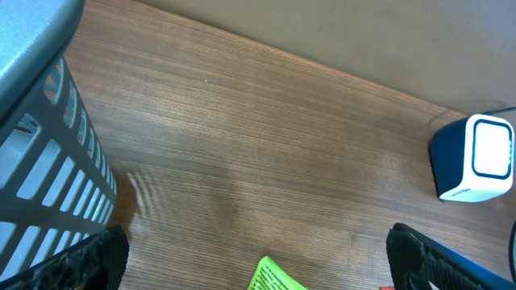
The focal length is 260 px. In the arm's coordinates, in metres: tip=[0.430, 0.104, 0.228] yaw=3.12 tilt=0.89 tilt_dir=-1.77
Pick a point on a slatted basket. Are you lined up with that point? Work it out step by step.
Slatted basket: pixel (48, 185)
Where the gripper would land if lowered vertically: (212, 253)
Gap right in the picture ≈ -0.102 m
Gap up in the picture ≈ 0.027 m
Picture right, in the arm's axes = (cos(yaw), sin(yaw)) = (cos(3.12), sin(3.12)) = (-1.000, 0.022)
Picture up, in the arm's axes = (-sin(yaw), cos(yaw)) = (-0.022, -1.000)
Move = gap right * picture right + gap up * picture up = -0.102 * (-1.000, 0.022) + 0.027 * (-0.022, -1.000) = (0.101, -0.029) m
Target = tip + move = (0.430, 0.104) + (0.101, -0.029) = (0.531, 0.075) m
Length of the move = sqrt(0.101^2 + (-0.029)^2) = 0.105 m
Lined up (within 0.02 m)? 0.105 >= 0.02, so no
